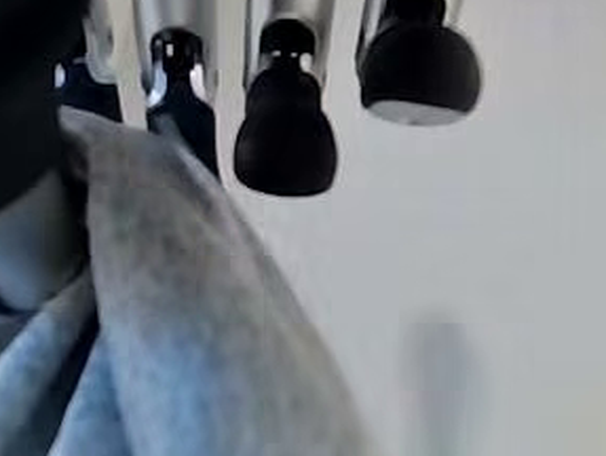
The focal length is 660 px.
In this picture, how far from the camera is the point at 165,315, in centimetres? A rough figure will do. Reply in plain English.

Depth: 9 cm.

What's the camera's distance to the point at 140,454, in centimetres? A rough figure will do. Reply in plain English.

Somewhere near 9 cm.

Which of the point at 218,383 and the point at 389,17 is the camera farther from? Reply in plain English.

The point at 389,17, by depth.

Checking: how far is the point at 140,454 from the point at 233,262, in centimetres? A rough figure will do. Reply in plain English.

About 3 cm.

